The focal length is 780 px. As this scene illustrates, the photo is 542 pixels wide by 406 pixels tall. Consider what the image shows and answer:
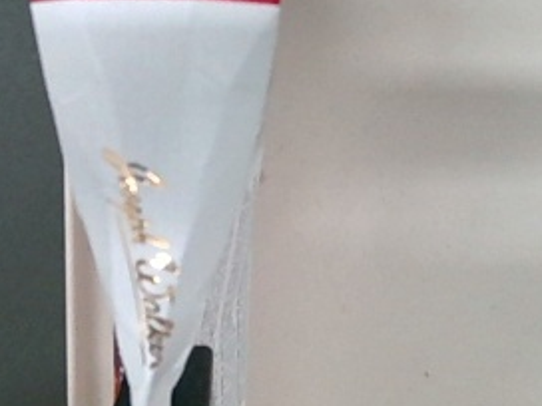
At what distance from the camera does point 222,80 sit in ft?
0.403

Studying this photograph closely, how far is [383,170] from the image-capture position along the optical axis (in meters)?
0.283

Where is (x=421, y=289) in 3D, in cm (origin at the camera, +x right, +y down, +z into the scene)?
(5.5, 3.2, 29.5)

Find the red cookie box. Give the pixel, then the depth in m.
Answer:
[156, 104], 0.122 m

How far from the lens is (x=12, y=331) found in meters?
0.289

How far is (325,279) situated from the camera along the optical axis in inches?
11.47

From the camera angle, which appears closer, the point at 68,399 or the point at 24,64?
the point at 24,64

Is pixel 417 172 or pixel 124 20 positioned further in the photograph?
pixel 417 172

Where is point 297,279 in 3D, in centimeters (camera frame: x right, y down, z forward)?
(1.0, 2.8, 29.1)

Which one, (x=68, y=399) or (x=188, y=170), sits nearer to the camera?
(x=188, y=170)

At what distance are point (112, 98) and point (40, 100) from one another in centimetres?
15.8

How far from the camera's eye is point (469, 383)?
0.307 meters

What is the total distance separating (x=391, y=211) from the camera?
287 mm

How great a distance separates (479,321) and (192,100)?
209 mm

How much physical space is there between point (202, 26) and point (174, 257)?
3.7cm

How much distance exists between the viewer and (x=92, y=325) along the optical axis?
0.289 meters

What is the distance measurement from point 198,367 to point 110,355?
0.511 feet

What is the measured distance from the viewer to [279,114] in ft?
0.900
